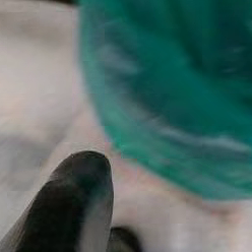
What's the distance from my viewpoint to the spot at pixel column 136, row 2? Looks like 37.5 centimetres.
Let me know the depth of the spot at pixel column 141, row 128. The depth is 35.8 centimetres.
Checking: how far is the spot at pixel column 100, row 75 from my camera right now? It's about 37.1 centimetres away.
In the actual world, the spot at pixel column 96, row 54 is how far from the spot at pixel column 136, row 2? They're about 6.2 centimetres apart.
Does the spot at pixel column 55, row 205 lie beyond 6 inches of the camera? no
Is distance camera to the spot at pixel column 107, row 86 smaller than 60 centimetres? yes
